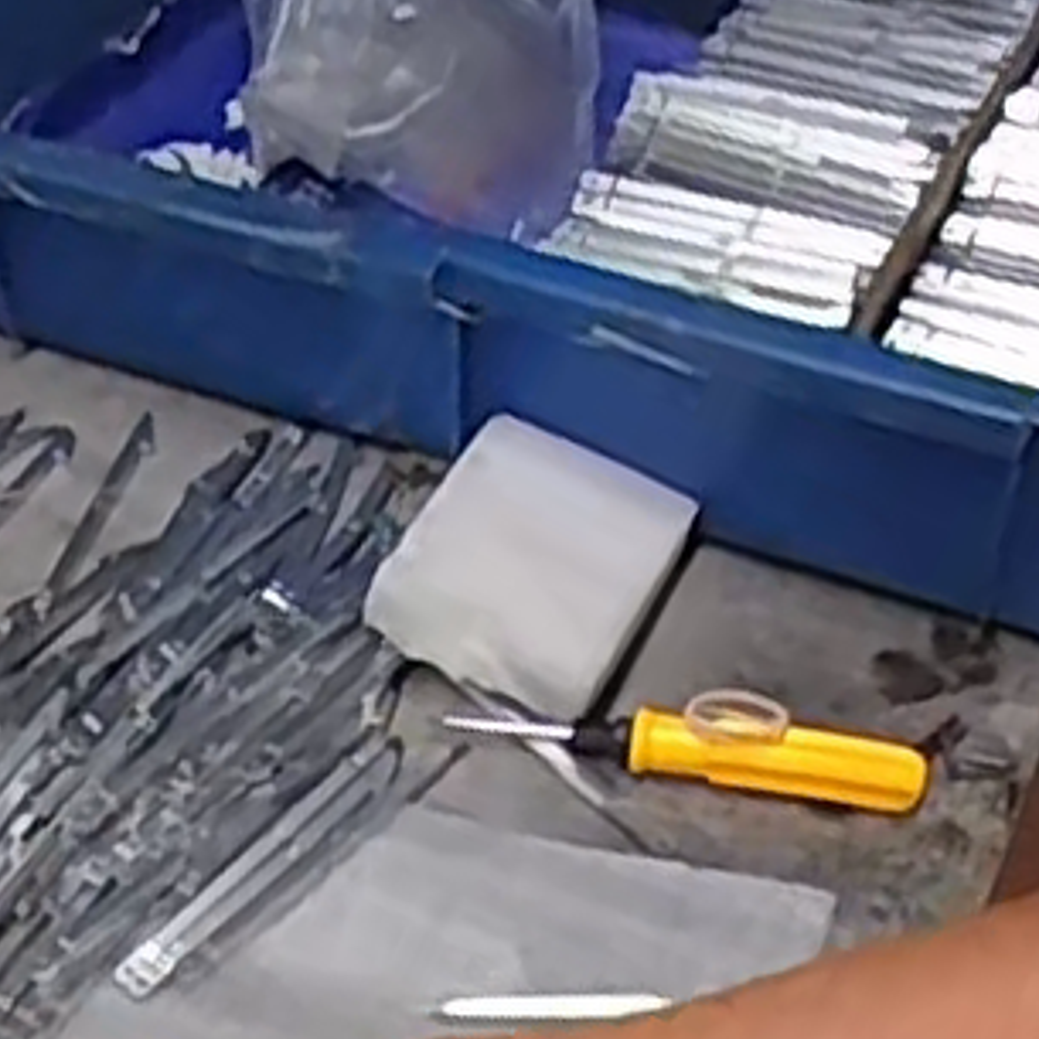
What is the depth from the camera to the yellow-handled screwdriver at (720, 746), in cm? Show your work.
Edge pixels: (447, 715), (928, 792)
Physical size parallel to the image plane: about 11.7 cm
Apparent size = sqrt((928 - 447)^2 + (792 - 715)^2) = 487 px
Focal length: about 1950 px
Depth = focal length * physical size / apparent size = 1950 * 11.7 / 487 = 46.8 cm
